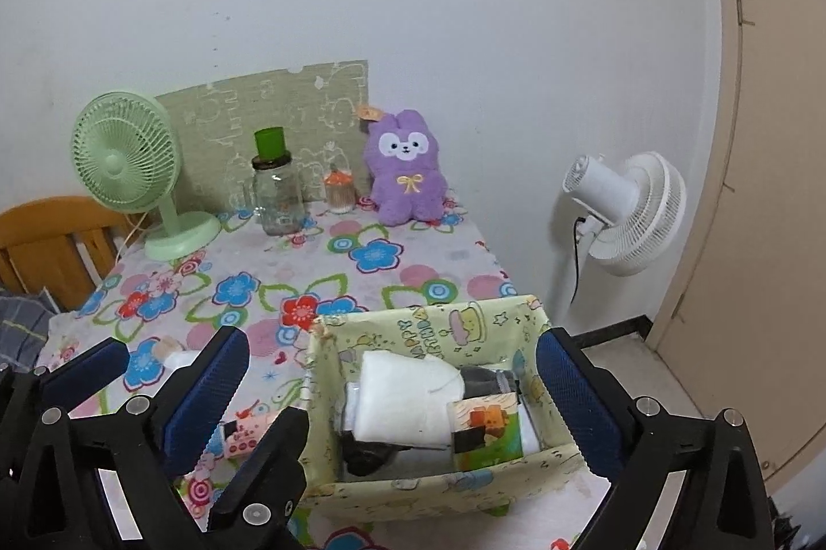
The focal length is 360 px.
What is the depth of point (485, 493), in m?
0.17
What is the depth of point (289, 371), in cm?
35.1
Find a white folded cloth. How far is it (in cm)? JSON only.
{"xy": [406, 396], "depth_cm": 24.2}
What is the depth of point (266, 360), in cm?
36.4
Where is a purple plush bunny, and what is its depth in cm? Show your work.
Position in the image: (406, 170)
Edges: (366, 167), (438, 160)
Size in pixels = √((438 - 366)² + (167 - 160)²) = 72 px
Real size ≈ 13.1 cm
Depth = focal length · real size / size in pixels = 360 · 13.1 / 72 = 65.5 cm
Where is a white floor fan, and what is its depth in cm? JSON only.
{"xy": [625, 210], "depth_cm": 61.6}
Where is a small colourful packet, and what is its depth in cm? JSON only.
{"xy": [487, 431], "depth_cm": 22.6}
